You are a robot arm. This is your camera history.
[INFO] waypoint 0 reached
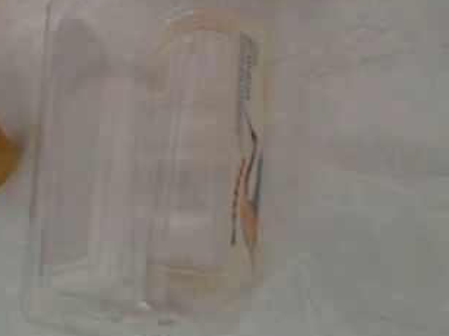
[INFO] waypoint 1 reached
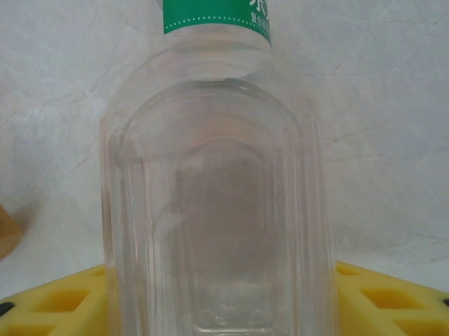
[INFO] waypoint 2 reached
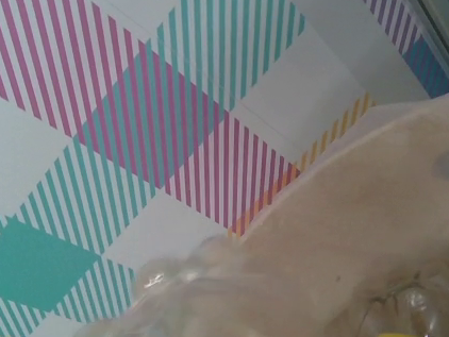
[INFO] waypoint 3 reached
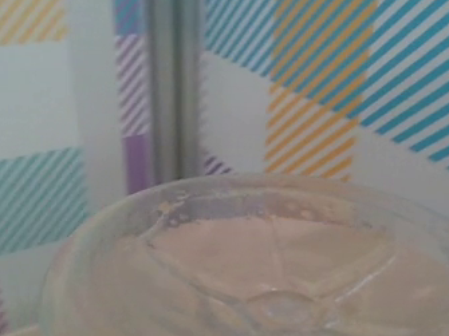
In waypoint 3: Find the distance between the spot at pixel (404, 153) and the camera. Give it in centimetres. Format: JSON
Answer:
{"value_cm": 27.5}
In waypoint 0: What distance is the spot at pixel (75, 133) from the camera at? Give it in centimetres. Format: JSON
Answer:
{"value_cm": 16.6}
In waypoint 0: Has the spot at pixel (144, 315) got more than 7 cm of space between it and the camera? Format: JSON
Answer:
{"value": true}
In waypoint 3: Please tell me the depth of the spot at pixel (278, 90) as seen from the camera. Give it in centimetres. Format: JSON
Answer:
{"value_cm": 36.2}
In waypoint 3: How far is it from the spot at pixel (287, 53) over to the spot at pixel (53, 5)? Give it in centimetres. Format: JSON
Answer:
{"value_cm": 18.2}
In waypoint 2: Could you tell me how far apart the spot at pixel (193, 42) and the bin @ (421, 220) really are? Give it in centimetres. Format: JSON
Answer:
{"value_cm": 18.8}
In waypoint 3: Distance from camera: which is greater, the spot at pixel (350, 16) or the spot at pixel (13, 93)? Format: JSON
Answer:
{"value": "spot at pixel (13, 93)"}
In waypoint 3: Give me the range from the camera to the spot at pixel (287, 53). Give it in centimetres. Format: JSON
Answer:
{"value_cm": 34.6}
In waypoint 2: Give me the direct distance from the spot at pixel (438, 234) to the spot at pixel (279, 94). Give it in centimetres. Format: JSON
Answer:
{"value_cm": 16.7}
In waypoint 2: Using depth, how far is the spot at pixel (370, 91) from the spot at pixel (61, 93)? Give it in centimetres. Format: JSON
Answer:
{"value_cm": 25.6}
